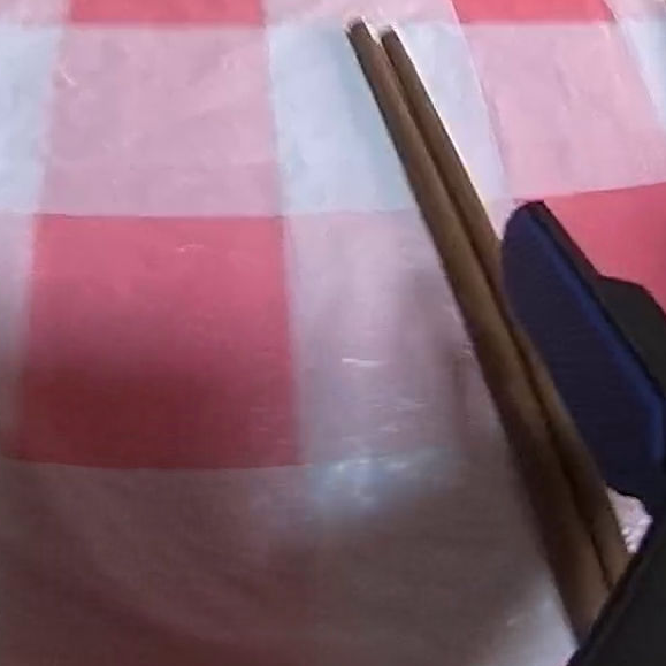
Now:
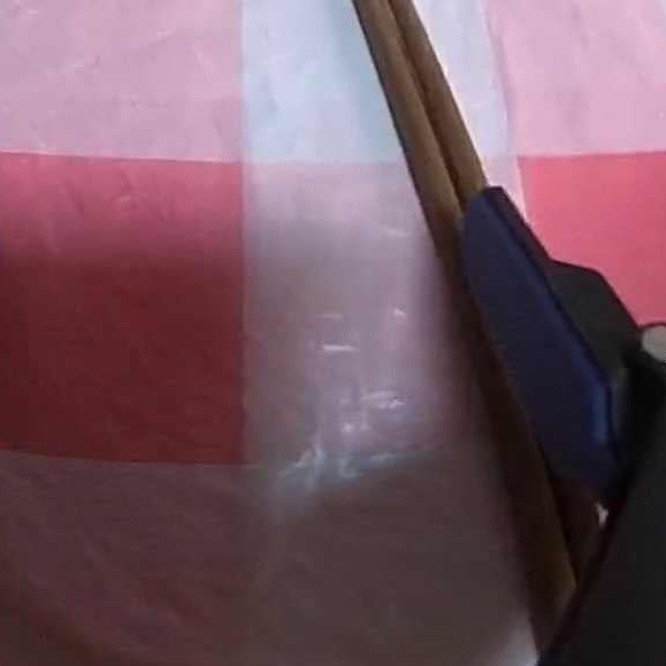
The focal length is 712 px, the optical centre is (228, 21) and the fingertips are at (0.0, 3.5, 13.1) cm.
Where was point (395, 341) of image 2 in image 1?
[418, 357]
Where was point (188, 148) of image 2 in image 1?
[234, 206]
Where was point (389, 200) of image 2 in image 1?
[406, 240]
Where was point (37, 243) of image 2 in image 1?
[107, 288]
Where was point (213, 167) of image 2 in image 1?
[257, 220]
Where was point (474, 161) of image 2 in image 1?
[478, 205]
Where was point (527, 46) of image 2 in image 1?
[518, 106]
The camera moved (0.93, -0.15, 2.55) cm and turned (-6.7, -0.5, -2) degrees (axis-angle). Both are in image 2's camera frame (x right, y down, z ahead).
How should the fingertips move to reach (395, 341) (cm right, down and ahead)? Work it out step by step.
In image 1: (418, 357)
Lens distortion: too large to triangulate
Depth by eye ≈ 11.5 cm
Right of the camera ≈ 3.0 cm
Down from the camera ≈ 5.7 cm
From the fingertips = (right, down, depth) − fingertips = (3.0, 5.7, 11.5) − (0.0, 3.5, 13.1) = (3.0, 2.2, -1.6) cm
Between the fingers? maybe
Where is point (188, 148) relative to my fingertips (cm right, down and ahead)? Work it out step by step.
In image 1: (234, 206)
Lens distortion: small
Corrected for the turn = (234, 206) rotated by (6.7, 0.5, 2) degrees = (235, 120)
Shift in x = 235 − 188 = 47 px
Pixels from centre = 235 − 228 = 7 px
Depth = (focal length × move right − pixels from centre × move ahead) ÷ shift = (712 × 0.93 − 7 × 2.55) ÷ 47 = (662.16 − 17.85) ÷ 47 = 644.31 ÷ 47 = 13.7 cm
Right of the camera = (x − centre x) × depth ÷ focal length = (188 − 228) × 13.7 ÷ 712 = -0.8 cm
Down from the camera = (y − centre y) × depth ÷ focal length = (148 − 21) × 13.7 ÷ 712 = 2.4 cm
From the fingertips = (right, down, depth) − fingertips = (-0.8, 2.4, 13.7) − (0.0, 3.5, 13.1) = (-0.8, -1.1, 0.6) cm
Between the fingers? maybe
